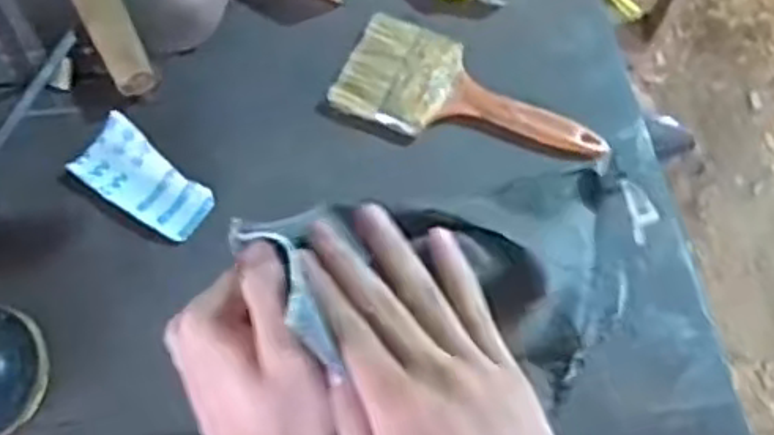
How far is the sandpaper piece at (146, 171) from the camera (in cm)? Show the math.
Opposite edges: (93, 141), (197, 229)
Real span: about 9.4 cm
Span in the image = sqrt((197 - 93)^2 + (229 - 141)^2) = 136 px
Focal length: about 890 px
Distance from the camera = focal length * real span / span in the image = 890 * 9.4 / 136 = 61.5 cm
